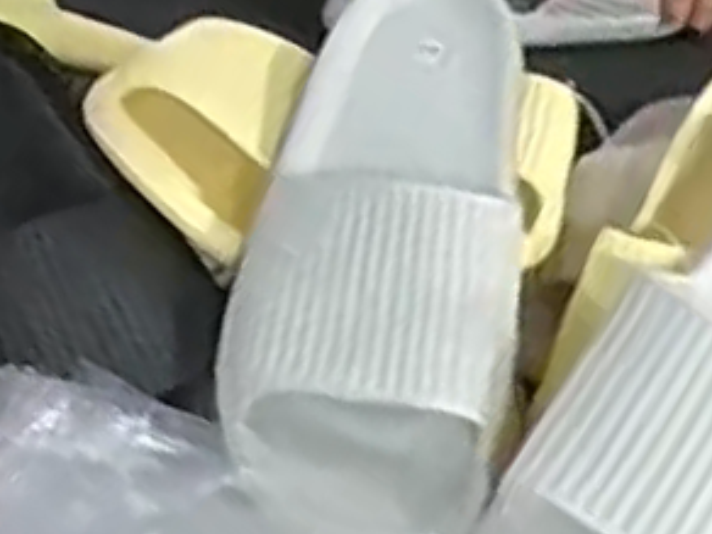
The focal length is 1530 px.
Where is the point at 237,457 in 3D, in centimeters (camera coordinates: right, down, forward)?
(-4.3, 6.9, 55.5)

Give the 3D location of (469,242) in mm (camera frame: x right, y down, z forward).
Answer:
(42, -9, 577)

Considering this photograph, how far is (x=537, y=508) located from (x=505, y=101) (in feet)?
0.624

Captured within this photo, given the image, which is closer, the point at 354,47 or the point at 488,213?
the point at 488,213

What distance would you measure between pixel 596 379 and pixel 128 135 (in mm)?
230

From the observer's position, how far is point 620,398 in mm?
538

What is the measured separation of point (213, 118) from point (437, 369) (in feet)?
0.549

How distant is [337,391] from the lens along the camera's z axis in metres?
0.568

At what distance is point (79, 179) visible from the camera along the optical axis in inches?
24.48

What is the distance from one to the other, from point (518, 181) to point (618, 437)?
137 mm

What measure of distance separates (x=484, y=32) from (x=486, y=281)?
14.1cm

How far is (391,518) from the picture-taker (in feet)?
1.783

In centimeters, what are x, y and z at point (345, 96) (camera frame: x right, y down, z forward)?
(-0.5, -7.3, 65.6)

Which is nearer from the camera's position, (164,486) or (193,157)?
(164,486)

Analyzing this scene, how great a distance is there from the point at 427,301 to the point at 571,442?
0.076m

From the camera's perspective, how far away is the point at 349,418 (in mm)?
564

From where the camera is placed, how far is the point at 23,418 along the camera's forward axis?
557 millimetres

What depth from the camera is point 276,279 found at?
1.947 ft

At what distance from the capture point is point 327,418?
56.3cm

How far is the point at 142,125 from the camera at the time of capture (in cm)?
65.3

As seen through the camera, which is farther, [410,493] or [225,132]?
[225,132]
